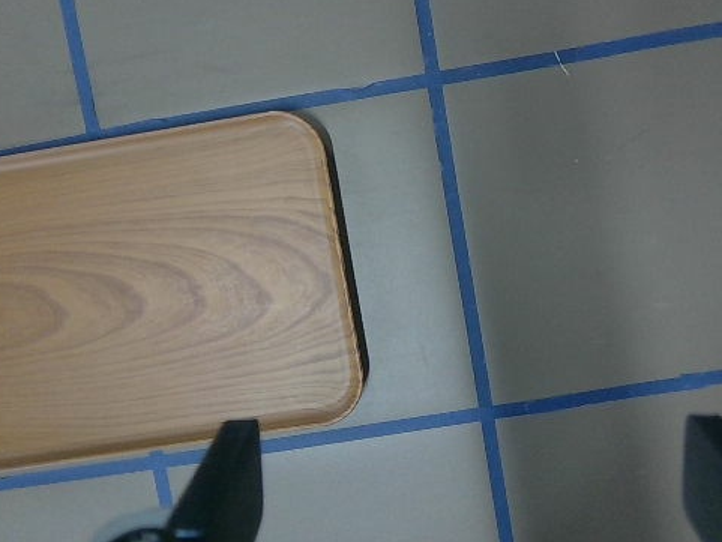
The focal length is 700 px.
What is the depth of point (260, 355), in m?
0.499
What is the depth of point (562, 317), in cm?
49.2
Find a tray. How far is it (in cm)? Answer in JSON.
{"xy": [137, 292], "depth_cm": 49.9}
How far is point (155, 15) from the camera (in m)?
0.485
